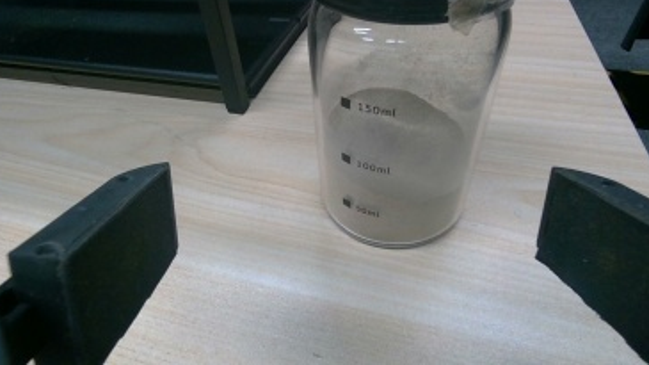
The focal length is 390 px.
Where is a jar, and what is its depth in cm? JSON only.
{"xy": [408, 116], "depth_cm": 14.2}
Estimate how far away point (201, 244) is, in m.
0.19
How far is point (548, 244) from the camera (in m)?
0.09
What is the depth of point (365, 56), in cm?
13.2
